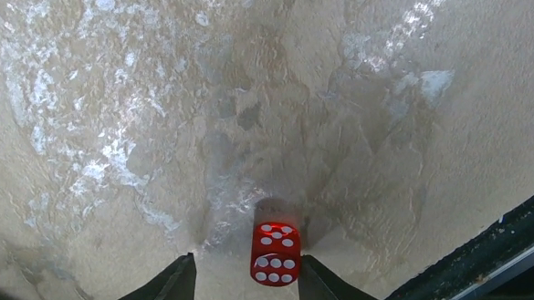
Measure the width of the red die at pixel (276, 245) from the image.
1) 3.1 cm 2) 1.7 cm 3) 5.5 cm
2
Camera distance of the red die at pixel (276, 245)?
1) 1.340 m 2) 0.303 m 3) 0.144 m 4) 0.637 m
3
